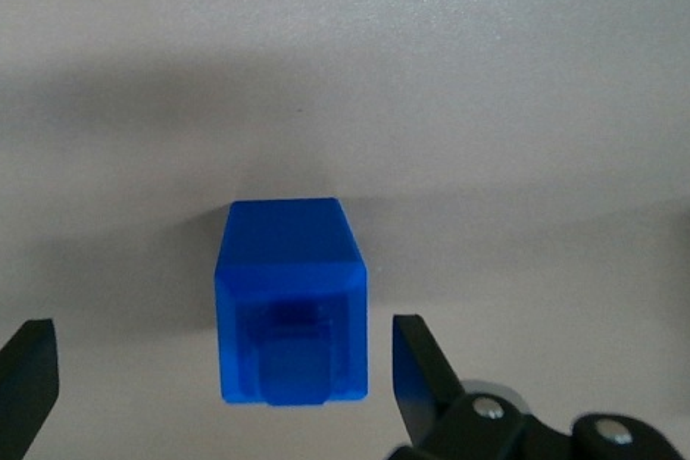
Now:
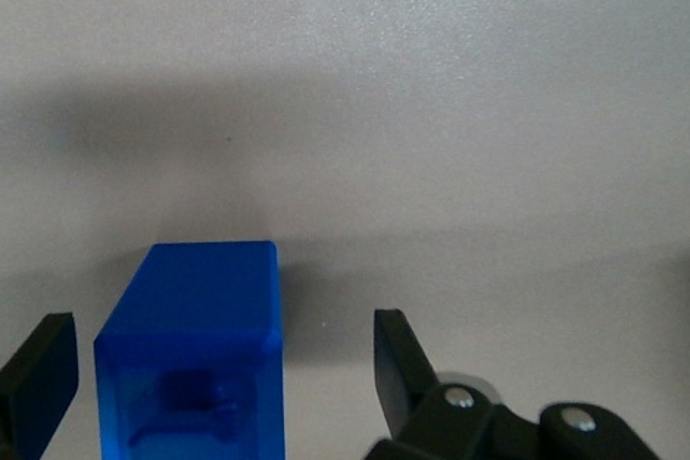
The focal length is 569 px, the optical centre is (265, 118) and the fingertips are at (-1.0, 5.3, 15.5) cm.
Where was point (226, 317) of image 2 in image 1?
[318, 254]
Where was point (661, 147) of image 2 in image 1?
[675, 115]
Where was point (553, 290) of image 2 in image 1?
[579, 239]
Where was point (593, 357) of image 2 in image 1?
[612, 297]
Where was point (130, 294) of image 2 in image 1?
[230, 238]
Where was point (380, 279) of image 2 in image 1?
[429, 230]
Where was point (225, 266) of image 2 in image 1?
[304, 218]
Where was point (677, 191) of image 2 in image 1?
[688, 153]
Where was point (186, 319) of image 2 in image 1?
[283, 257]
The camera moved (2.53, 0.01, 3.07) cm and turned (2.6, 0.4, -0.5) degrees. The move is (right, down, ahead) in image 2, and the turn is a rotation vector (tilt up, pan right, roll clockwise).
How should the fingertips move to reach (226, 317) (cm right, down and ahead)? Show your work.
Match in image 1: (318, 254)
Lens distortion: small
With the camera's turn undone = (318, 254) rotated by (-2.6, -0.4, 0.5) degrees = (313, 282)
Parallax in x = 313 - 226 = 87 px
Pixels from centre = 313 - 265 = 48 px
Depth = (focal length × move right - pixels from centre × move ahead) / parallax = (569 × 2.53 - 48 × 3.07) / 87 = (1439.57 - 147.36) / 87 = 1292.21 / 87 = 14.9 cm
Right of the camera = (x - centre x) × depth / focal length = (226 - 265) × 14.9 / 569 = -1.0 cm
Down from the camera = (y - centre y) × depth / focal length = (317 - 118) × 14.9 / 569 = 5.2 cm
From the fingertips = (right, down, depth) - fingertips = (-1.0, 5.2, 14.9) - (-1.0, 5.3, 15.5) = (0.0, -0.1, -0.6) cm
Would closing now pinch that exact spot? yes
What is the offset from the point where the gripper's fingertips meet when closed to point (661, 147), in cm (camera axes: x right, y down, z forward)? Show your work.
Match in image 1: (675, 115)
Lens distortion: small
With the camera's turn undone = (675, 115) rotated by (-2.6, -0.4, 0.5) degrees = (669, 144)
Parallax in x = 669 - 661 = 8 px, too small to triangulate
Depth ≈ 20.2 cm
Right of the camera = (x - centre x) × depth / focal length = (661 - 265) × 20.2 / 569 = 14.1 cm
Down from the camera = (y - centre y) × depth / focal length = (147 - 118) × 20.2 / 569 = 1.0 cm
From the fingertips = (right, down, depth) - fingertips = (14.1, 1.0, 20.2) - (-1.0, 5.3, 15.5) = (15.1, -4.3, 4.7) cm
Would closing now pinch that exact spot? no
